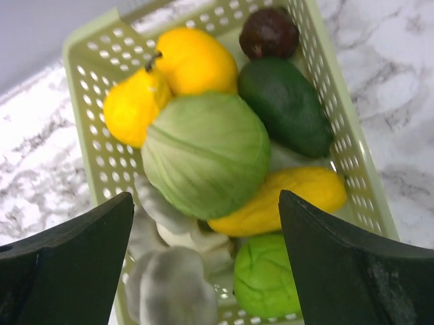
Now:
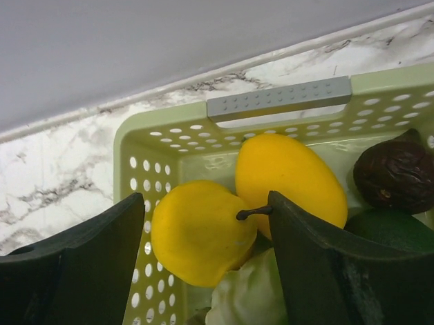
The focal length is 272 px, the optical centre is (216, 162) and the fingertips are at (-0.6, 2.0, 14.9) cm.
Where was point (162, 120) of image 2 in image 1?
[91, 28]
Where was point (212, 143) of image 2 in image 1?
[142, 54]
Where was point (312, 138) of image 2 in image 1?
[214, 33]
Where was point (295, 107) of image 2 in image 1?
out of view
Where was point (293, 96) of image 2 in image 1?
out of view
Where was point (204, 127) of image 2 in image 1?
[124, 31]
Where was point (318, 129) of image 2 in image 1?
[210, 20]
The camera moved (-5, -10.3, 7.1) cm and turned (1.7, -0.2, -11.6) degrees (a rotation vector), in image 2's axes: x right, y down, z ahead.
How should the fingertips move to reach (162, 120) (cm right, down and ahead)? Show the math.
Match in image 1: (91, 28)
Lens distortion: small
Without the rotation = (91, 28) rotated by (-1.7, 0.2, 11.6) degrees = (122, 16)
Shift in y = 16 - 120 = -104 px
Pixels from centre = 16 - 162 = -146 px
Depth = (focal length * move down - pixels from centre * move ahead) / shift = (272 * (-10.3) - (-146) * 7.1) / (-104) = (-2801.6 - (-1036.6)) / (-104) = -1765 / (-104) = 17.0 cm
Right of the camera = (x - centre x) * depth / focal length = (162 - 216) * 17.0 / 272 = -3.4 cm
Down from the camera = (y - centre y) * depth / focal length = (120 - 162) * 17.0 / 272 = -2.6 cm
From the fingertips = (right, down, depth) - fingertips = (-3.4, -2.6, 17.0) - (-0.6, 2.0, 14.9) = (-2.8, -4.6, 2.1) cm
Would closing now pinch that exact spot? no
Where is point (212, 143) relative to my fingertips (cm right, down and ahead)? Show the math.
Match in image 1: (142, 54)
Lens distortion: small
Without the rotation = (142, 54) rotated by (-1.7, 0.2, 11.6) degrees = (166, 51)
Shift in y = 51 - 143 = -92 px
Pixels from centre = 51 - 162 = -111 px
Depth = (focal length * move down - pixels from centre * move ahead) / shift = (272 * (-10.3) - (-111) * 7.1) / (-92) = (-2801.6 - (-788.1)) / (-92) = -2013.5 / (-92) = 21.9 cm
Right of the camera = (x - centre x) * depth / focal length = (212 - 216) * 21.9 / 272 = -0.3 cm
Down from the camera = (y - centre y) * depth / focal length = (143 - 162) * 21.9 / 272 = -1.5 cm
From the fingertips = (right, down, depth) - fingertips = (-0.3, -1.5, 21.9) - (-0.6, 2.0, 14.9) = (0.3, -3.5, 7.0) cm
Would closing now pinch that exact spot? no
